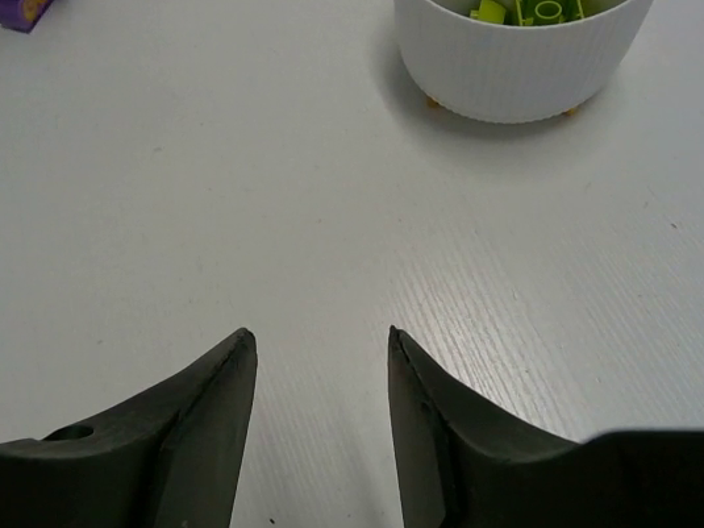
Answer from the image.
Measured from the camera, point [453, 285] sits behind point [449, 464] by 0.237 meters.
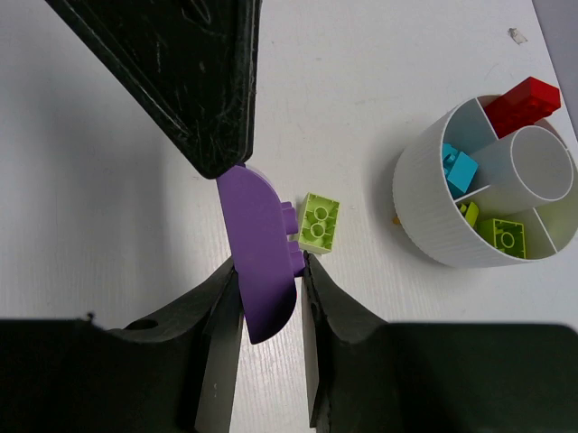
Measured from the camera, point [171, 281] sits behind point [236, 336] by 0.172 meters.
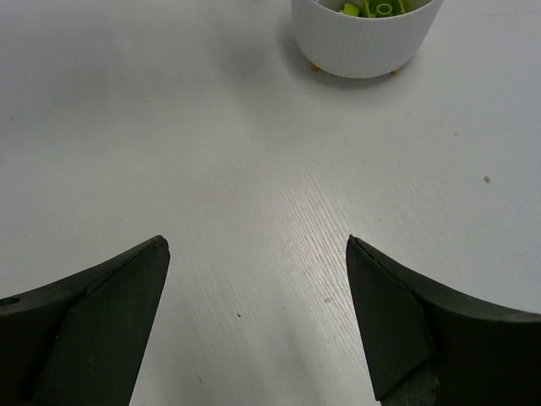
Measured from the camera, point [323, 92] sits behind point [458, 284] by 0.077 meters.
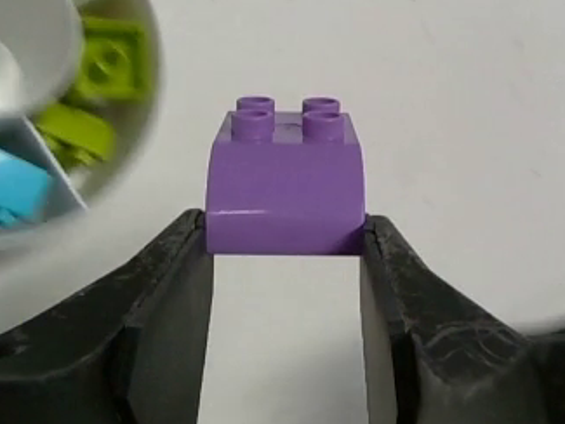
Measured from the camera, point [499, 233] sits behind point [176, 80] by 0.137 meters.
